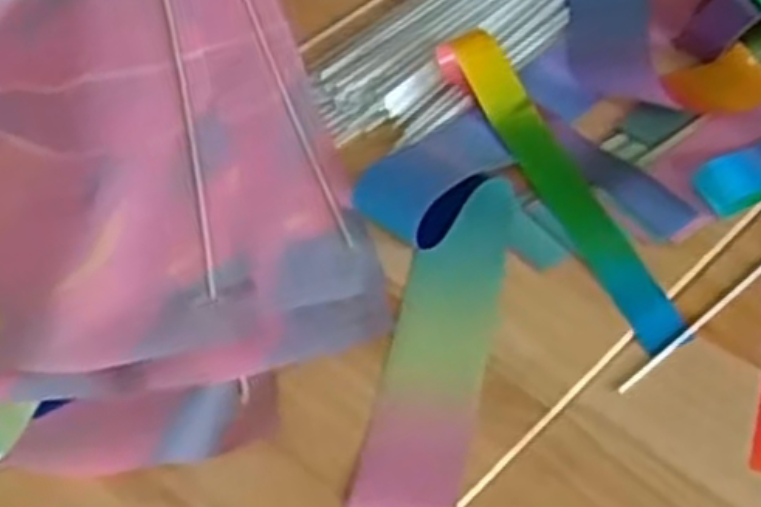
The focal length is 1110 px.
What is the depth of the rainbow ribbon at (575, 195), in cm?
48.1
